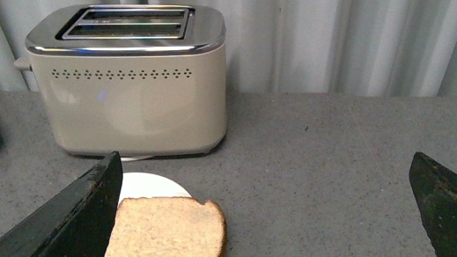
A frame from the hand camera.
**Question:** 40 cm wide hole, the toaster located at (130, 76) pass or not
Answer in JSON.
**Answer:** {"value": true}

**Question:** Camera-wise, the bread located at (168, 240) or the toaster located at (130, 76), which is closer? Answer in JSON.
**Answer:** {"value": "bread"}

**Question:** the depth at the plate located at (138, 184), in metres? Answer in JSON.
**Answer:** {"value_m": 0.450}

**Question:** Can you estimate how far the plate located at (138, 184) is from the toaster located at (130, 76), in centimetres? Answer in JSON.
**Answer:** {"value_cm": 14.1}

